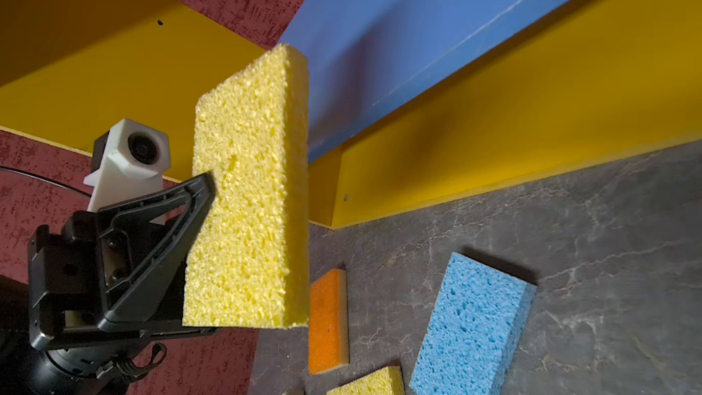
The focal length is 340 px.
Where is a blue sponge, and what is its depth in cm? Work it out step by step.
Position in the image: (479, 315)
Opposite edges: (425, 335), (510, 364)
Apparent span = √((510 − 425)² + (364 − 335)²) = 90 px
Physical span ≈ 7.5 cm
Distance from the camera = focal length × physical span ÷ apparent span = 340 × 7.5 ÷ 90 = 28.3 cm
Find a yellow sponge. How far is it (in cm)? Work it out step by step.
Position in the image: (248, 285)
Opposite edges: (245, 326), (251, 64)
Apparent span = √((251 − 245)² + (326 − 64)²) = 262 px
Physical span ≈ 11.8 cm
Distance from the camera = focal length × physical span ÷ apparent span = 340 × 11.8 ÷ 262 = 15.3 cm
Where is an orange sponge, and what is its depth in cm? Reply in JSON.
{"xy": [330, 302], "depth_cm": 44.3}
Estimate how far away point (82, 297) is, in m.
0.183
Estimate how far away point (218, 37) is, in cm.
44.5
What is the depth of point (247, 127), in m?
0.168
